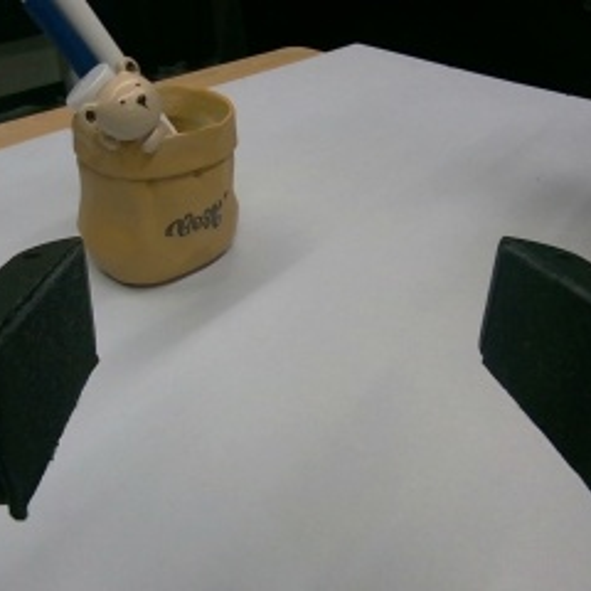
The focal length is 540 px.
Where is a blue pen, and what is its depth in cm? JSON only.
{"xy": [65, 43], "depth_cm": 24.4}
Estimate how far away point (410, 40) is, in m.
1.053
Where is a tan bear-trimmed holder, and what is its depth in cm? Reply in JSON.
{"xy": [158, 208], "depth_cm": 25.0}
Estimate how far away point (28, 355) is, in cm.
7.9
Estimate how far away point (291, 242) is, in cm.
31.2
